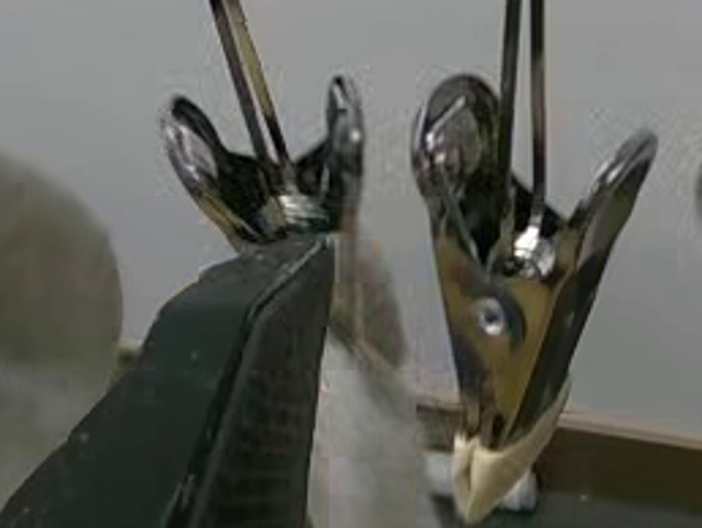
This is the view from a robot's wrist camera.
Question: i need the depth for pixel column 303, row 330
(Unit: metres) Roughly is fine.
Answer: around 0.09 m

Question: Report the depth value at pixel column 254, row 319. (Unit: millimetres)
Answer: around 81 mm

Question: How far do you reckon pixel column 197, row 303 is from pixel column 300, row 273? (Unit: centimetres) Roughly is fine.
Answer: around 1 cm

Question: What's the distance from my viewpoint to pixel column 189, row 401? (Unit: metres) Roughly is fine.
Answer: around 0.08 m

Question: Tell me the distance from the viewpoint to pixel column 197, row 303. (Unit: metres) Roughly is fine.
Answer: around 0.09 m

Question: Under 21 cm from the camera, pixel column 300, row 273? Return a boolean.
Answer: true

